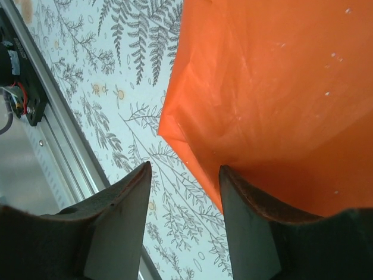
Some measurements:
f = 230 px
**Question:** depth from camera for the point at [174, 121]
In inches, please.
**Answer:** around 6.1 inches

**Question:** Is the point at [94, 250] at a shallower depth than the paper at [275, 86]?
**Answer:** yes

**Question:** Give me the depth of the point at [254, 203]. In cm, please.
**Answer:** around 8.4 centimeters

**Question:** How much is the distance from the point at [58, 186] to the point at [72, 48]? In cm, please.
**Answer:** around 21.0 centimeters

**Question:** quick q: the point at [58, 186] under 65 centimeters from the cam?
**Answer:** yes

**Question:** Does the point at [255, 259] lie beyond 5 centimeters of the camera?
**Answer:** yes

